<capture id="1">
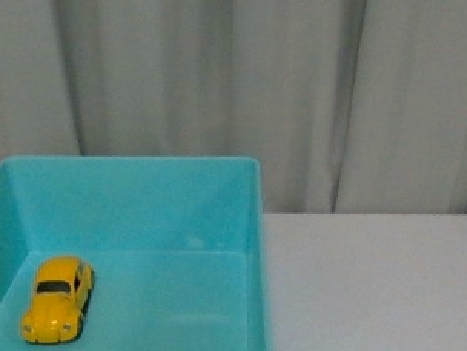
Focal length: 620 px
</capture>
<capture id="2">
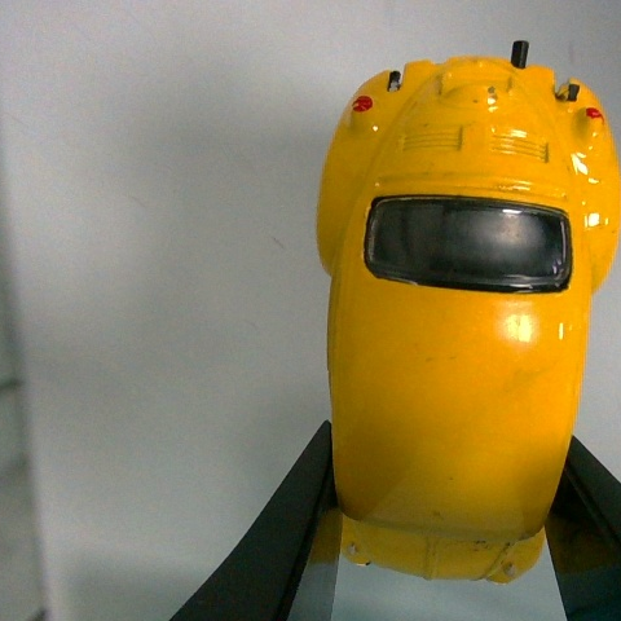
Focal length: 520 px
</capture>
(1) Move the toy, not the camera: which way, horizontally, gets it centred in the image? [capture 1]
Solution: right
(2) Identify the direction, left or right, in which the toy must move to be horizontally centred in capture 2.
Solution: left
